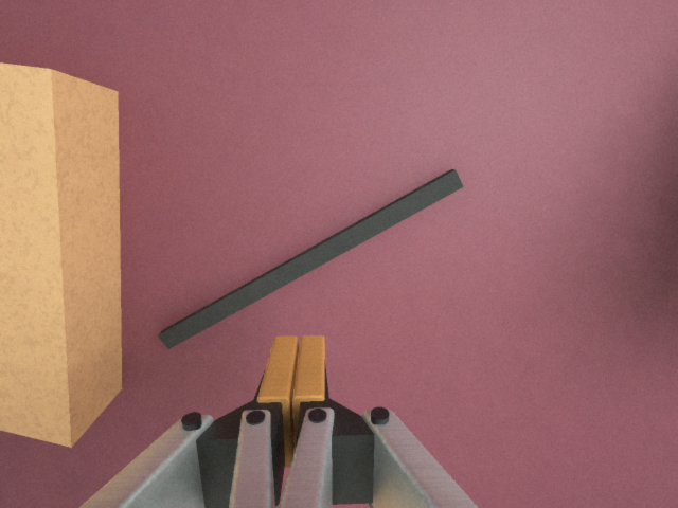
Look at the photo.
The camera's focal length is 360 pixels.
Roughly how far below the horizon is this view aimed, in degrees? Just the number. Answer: 75
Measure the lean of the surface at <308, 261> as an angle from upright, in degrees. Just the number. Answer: 90
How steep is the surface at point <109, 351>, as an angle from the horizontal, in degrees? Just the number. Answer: 90
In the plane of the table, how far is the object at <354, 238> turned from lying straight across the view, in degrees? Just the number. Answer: 29
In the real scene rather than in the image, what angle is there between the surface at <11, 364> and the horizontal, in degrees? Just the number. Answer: 11
